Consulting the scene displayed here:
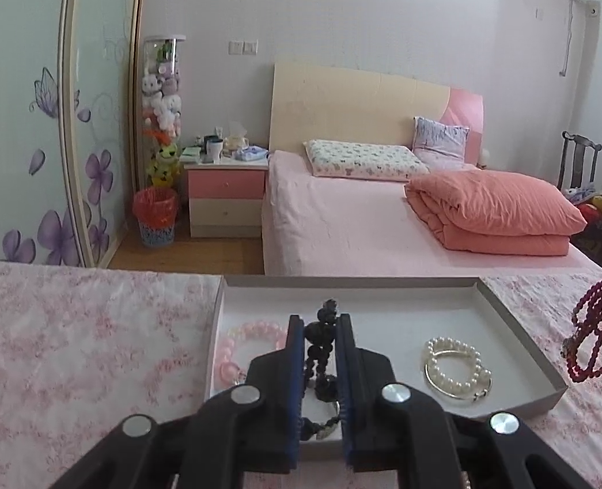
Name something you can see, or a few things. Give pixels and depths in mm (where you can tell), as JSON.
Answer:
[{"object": "folded salmon quilt", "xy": [493, 209], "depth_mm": 1155}, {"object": "black bead strand", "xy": [324, 324]}, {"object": "white pearl bracelet", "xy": [457, 371]}]

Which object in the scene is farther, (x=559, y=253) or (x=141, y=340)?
(x=559, y=253)

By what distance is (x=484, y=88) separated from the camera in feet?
7.157

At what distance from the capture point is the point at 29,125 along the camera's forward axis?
3.018ft

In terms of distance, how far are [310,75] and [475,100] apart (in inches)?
47.35

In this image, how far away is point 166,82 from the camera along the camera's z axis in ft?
5.731

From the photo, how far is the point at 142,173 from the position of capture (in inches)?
82.11

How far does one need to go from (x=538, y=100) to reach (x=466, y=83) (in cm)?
77.5

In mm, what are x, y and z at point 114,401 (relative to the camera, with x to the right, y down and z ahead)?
(-163, 135, 255)

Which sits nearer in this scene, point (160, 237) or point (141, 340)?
point (141, 340)

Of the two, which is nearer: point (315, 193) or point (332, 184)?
point (315, 193)

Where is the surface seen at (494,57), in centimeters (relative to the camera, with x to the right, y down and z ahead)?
(141.5, -138.5, 206.9)

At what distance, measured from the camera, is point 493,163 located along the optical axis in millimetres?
2472

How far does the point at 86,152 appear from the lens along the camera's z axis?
1395 mm

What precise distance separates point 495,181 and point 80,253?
6.077 feet

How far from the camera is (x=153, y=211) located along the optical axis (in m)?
1.807

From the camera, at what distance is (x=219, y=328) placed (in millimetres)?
341

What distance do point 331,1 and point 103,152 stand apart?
159.9cm
